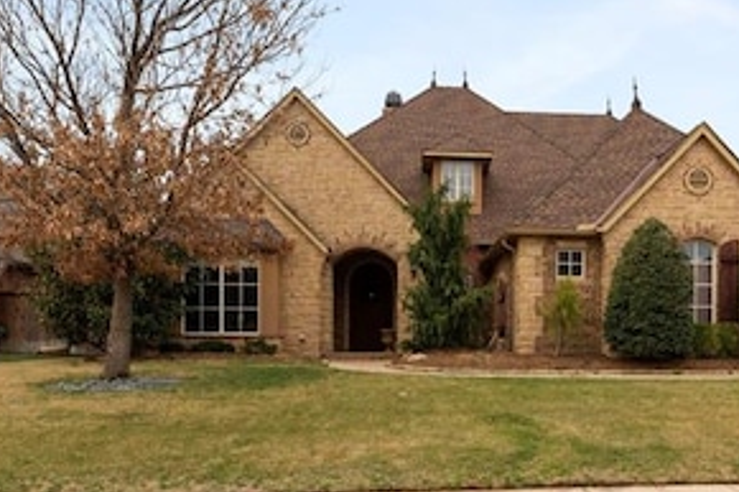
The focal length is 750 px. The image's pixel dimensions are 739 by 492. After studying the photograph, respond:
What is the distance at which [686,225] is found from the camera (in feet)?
57.5

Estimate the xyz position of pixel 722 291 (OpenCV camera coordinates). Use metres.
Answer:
(8.57, 1.07, 17.21)

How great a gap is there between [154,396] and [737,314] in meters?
13.0

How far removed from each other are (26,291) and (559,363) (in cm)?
1697

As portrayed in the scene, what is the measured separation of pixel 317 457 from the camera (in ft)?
27.1

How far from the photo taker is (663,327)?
1587 centimetres

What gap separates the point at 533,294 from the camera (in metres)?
18.4

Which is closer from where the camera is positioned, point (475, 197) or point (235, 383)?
point (235, 383)

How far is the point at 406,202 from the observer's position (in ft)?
73.9

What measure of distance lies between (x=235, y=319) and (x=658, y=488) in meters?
16.2

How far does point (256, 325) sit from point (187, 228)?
8.42 m

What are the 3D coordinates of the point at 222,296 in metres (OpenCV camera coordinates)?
(-3.92, 1.51, 21.70)

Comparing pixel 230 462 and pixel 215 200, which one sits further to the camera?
pixel 215 200

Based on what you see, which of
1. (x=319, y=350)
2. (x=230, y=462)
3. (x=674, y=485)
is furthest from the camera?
(x=319, y=350)

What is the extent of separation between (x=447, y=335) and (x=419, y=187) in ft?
25.1

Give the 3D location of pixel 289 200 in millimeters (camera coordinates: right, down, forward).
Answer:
(-2225, -1239, 23280)

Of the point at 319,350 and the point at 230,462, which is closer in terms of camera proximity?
the point at 230,462

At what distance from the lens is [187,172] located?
13.1 m

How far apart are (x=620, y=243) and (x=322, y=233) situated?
8.96 meters

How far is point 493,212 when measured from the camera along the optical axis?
76.7ft

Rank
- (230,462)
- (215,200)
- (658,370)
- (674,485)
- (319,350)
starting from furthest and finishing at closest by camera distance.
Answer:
(319,350), (658,370), (215,200), (230,462), (674,485)

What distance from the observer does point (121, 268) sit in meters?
13.5

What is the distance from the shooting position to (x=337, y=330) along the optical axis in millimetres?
24224
